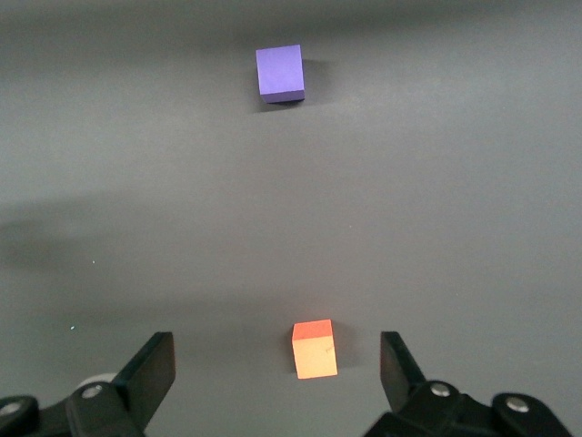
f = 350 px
Q: How long would a straight line from the purple block seen at (279,67) to the orange block seen at (314,350) be? Use millimetres. No need to be exact. Spell it out.
A: Four hundred seven millimetres.
Q: What's the biggest dimension of the orange block seen at (314,350)? Use millimetres. No need to be exact. Spell it out.
A: Eighty-four millimetres.
Q: For a 80 millimetres opening, is the orange block seen at (314,350) narrow enough?
A: Yes.
Q: What is the depth value of the purple block seen at (279,67)? Use millimetres. No need to be exact. Spell it out.
A: Four hundred seventy-eight millimetres.
